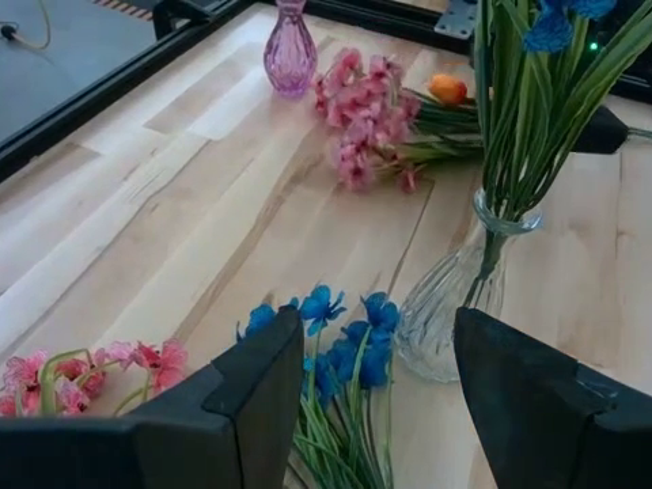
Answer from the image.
Lining up the fingers on the orange bud means moving them 4 inches right and 2 inches up.
The approach-axis offset between the TCP and the orange bud is 17 inches.
